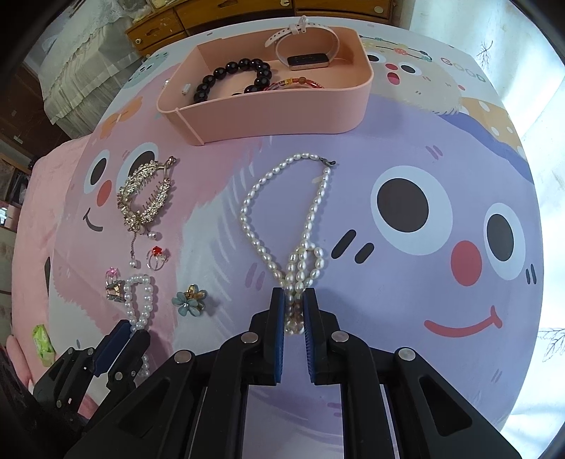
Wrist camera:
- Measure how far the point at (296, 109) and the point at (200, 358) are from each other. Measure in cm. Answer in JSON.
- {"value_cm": 15.3}
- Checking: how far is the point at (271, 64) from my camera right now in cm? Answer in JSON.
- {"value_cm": 18.2}
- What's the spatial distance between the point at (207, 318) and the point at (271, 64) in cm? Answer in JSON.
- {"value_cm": 26.1}
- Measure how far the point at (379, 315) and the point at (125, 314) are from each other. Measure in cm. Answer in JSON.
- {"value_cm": 21.0}
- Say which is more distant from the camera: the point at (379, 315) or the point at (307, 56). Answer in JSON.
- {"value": "point at (307, 56)"}
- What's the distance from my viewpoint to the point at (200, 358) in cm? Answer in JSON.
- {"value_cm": 6.7}
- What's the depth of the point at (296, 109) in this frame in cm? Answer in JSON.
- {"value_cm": 12.9}
